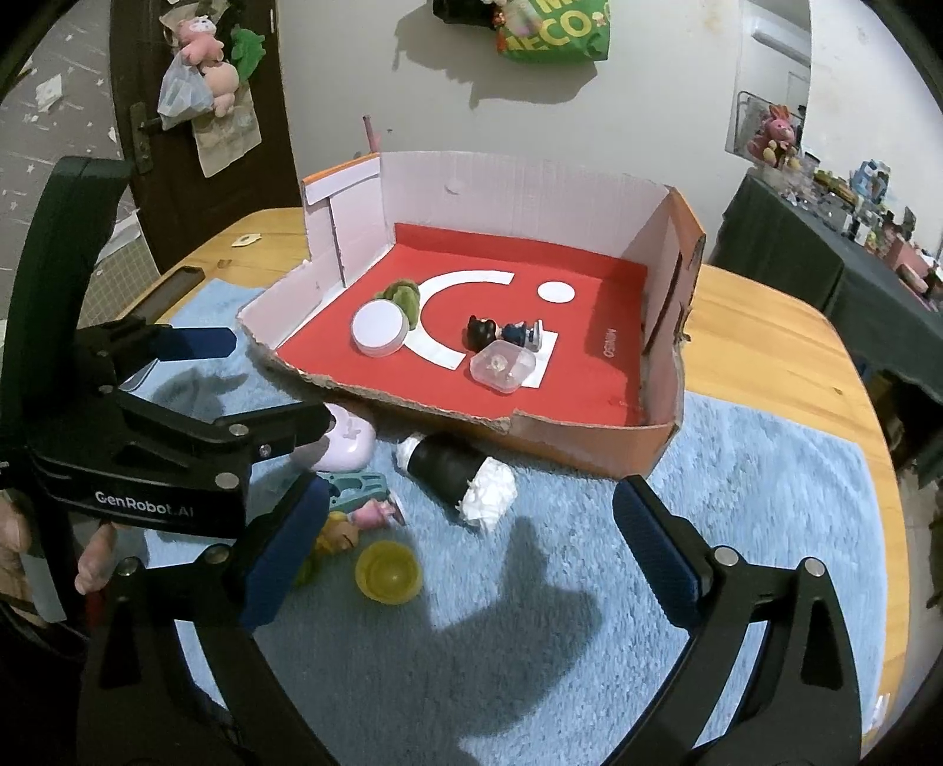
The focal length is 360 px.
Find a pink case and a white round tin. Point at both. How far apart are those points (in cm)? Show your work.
Pink case: at (348, 442), depth ≈ 18.0 cm
White round tin: at (381, 327), depth ≈ 23.9 cm
Offset in the image plane ≈ 6.7 cm
Depth offset = 23.9 − 18.0 = 5.9 cm
Total distance = √(offset in the image plane² + depth offset²) = √(6.7² + 5.9²) = 8.9 cm
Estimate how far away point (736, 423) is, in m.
0.201
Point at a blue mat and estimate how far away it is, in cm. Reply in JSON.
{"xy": [737, 501], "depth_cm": 16.2}
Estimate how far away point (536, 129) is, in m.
1.017
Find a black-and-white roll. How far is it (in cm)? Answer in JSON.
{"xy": [454, 478], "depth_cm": 16.8}
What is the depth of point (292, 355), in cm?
24.9
